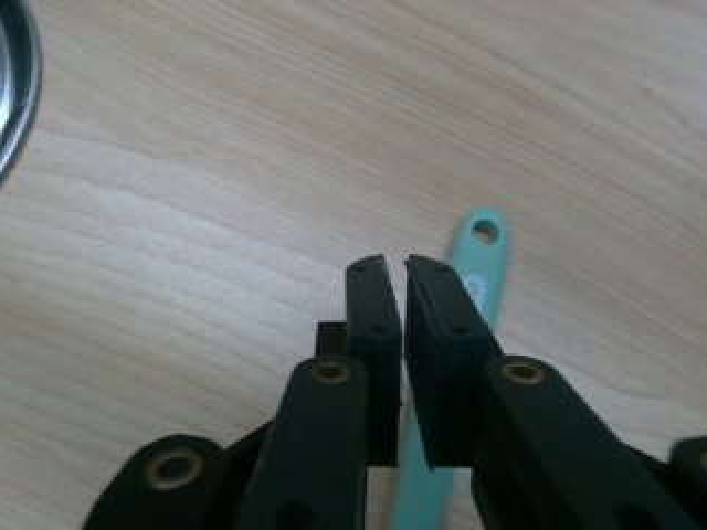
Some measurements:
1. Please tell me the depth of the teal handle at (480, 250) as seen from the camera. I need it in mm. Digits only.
140
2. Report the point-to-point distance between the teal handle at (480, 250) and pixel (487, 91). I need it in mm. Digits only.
58
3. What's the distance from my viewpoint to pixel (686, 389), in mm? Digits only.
135
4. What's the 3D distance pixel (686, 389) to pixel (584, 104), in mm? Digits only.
94
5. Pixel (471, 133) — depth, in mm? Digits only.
156
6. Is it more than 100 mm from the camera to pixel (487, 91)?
Yes.
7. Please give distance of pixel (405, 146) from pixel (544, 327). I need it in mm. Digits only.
70
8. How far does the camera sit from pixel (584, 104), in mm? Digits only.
160
